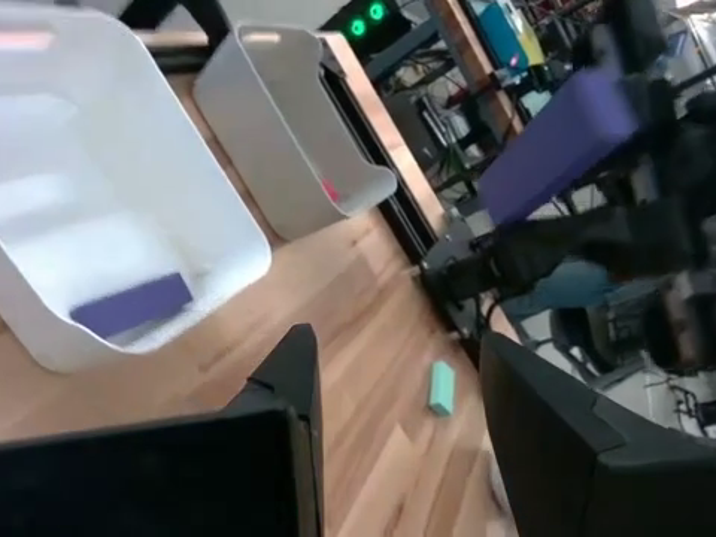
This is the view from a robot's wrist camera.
point (x=145, y=105) observed depth (centimeters):
34.8
depth of point (x=648, y=246) (centimeters):
23.4
point (x=636, y=427) z distance from camera (centimeters):
6.3
excess range of point (x=373, y=275) relative to point (x=636, y=175) (centimeters):
32.2
sensor-to-point (x=370, y=479) distance (centimeters):
45.3
point (x=373, y=275) → point (x=648, y=246) length (centimeters):
37.3
point (x=145, y=105) to point (x=636, y=427) dist (centimeters):
36.6
